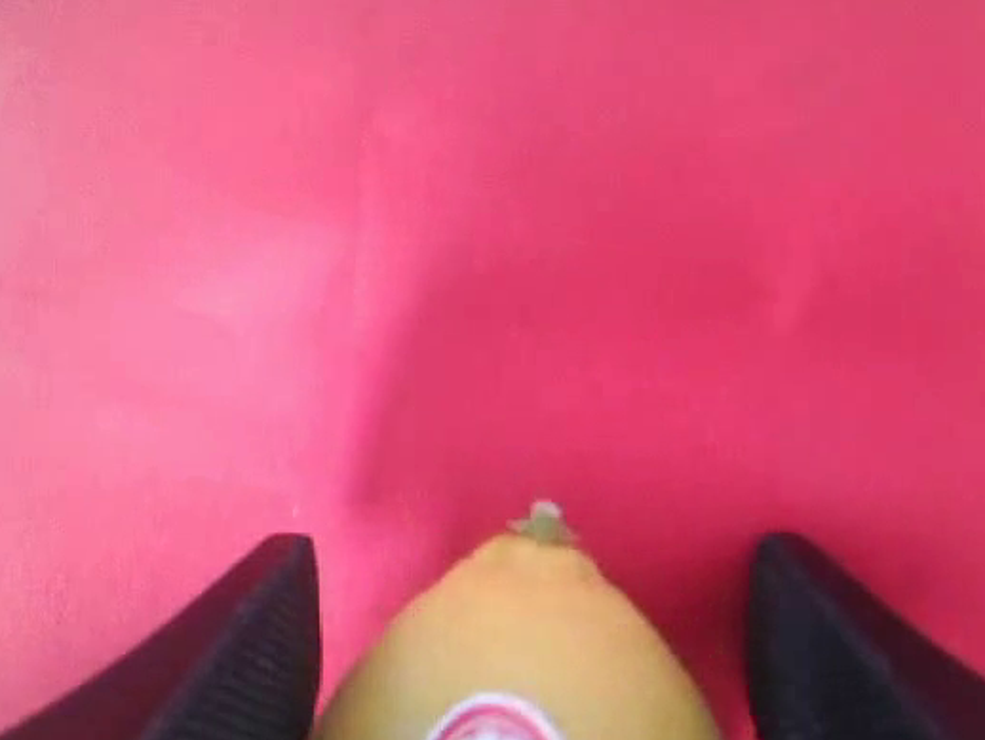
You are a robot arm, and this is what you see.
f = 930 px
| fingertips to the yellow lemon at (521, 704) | 2.7 cm. |
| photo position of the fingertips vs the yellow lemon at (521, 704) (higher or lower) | Higher. |
